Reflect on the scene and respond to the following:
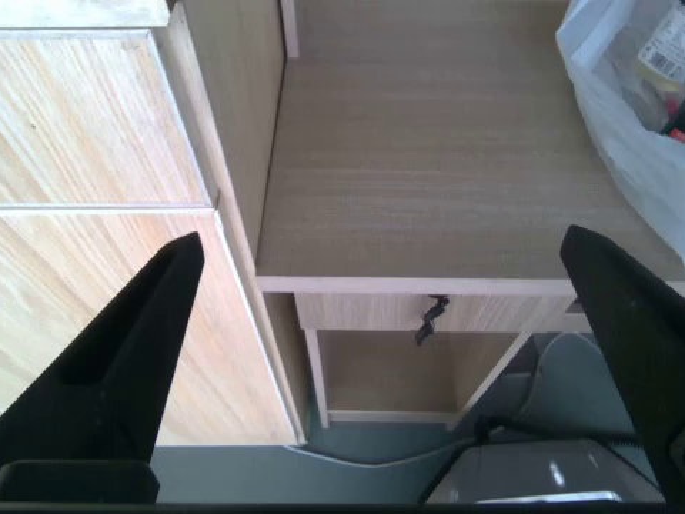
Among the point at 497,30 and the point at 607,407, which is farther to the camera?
the point at 607,407

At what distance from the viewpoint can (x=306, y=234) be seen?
0.452m

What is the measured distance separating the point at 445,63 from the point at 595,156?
8.55 inches

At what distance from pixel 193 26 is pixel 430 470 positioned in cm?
98.1

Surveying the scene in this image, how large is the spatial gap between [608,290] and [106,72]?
243 mm

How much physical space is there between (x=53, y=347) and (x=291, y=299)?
27.7cm

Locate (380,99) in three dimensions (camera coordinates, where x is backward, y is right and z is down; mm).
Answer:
(-567, 44, -185)

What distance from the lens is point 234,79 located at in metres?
0.342

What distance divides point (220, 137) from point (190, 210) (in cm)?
5.7

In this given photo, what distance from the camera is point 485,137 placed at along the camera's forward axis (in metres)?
0.533

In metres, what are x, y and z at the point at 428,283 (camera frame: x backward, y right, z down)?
(-0.431, 0.077, 0.025)

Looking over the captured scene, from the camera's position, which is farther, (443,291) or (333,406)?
(333,406)

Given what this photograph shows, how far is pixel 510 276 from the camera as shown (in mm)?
429

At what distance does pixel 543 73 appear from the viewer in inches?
23.67

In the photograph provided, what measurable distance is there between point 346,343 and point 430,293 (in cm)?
61.7

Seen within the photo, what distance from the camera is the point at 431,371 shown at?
1002 millimetres

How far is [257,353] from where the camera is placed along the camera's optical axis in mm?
543

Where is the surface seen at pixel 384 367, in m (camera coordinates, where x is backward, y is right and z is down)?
(-1.005, 0.087, 0.237)

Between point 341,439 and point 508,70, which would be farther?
point 341,439

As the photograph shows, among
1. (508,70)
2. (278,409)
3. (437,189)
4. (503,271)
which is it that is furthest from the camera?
(278,409)

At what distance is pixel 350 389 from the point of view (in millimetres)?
976

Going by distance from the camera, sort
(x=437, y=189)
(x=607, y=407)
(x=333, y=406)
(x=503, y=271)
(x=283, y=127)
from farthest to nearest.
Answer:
(x=607, y=407) → (x=333, y=406) → (x=283, y=127) → (x=437, y=189) → (x=503, y=271)

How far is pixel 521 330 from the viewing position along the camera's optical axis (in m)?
0.552
